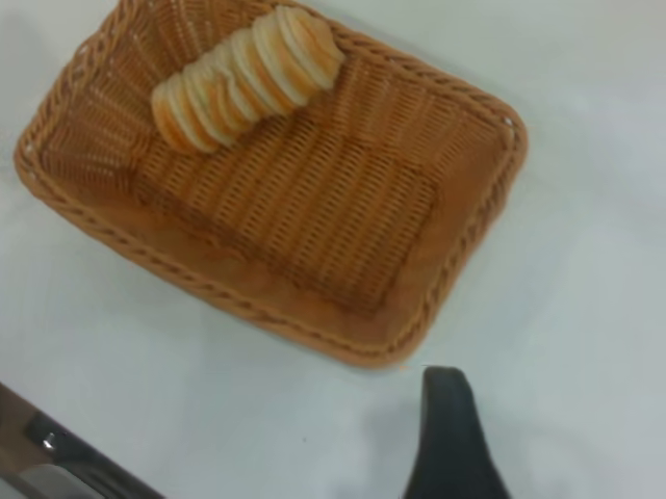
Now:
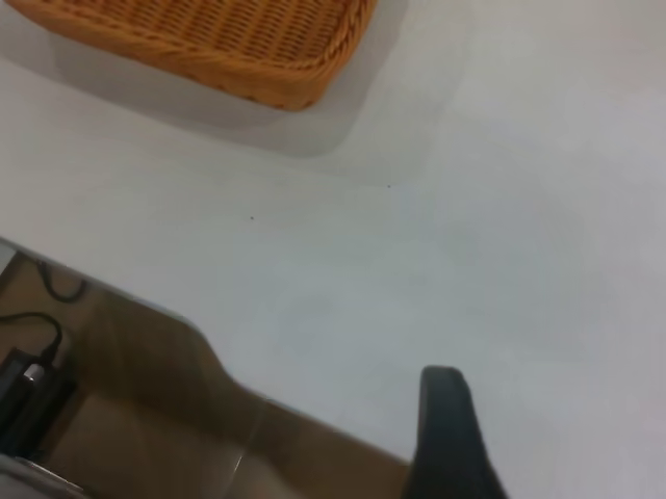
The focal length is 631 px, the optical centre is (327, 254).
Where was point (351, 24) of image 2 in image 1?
[426, 302]
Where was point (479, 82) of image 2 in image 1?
[562, 310]
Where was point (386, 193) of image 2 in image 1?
hidden
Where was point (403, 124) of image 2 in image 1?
[473, 351]
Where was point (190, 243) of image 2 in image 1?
[245, 462]
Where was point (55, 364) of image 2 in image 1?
hidden
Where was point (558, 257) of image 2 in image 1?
out of view
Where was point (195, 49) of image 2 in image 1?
[265, 313]
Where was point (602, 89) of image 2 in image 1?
out of view
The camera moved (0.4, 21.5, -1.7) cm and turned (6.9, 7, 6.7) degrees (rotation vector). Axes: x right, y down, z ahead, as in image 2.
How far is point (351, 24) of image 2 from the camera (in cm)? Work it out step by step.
Match in image 1: (426, 302)
Lens distortion: small
With the camera's turn undone = (426, 302) rotated by (-6.9, -7, -6.7) degrees = (358, 371)
Disparity in y = 371 - 24 = 347 px
Pixels from centre = 371 - 254 = 117 px
Depth = (focal length * move down - pixels from centre * move ahead) / disparity = (631 * 21.5 - 117 * (-1.7)) / 347 = (13566.5 - (-198.9)) / 347 = 13765.4 / 347 = 39.7 cm
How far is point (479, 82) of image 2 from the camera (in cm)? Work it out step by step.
Match in image 1: (562, 310)
Lens distortion: small
With the camera's turn undone = (562, 310) rotated by (-6.9, -7, -6.7) degrees = (490, 361)
Disparity in y = 361 - 82 = 279 px
Pixels from centre = 361 - 254 = 107 px
Depth = (focal length * move down - pixels from centre * move ahead) / disparity = (631 * 21.5 - 107 * (-1.7)) / 279 = (13566.5 - (-181.9)) / 279 = 13748.4 / 279 = 49.3 cm
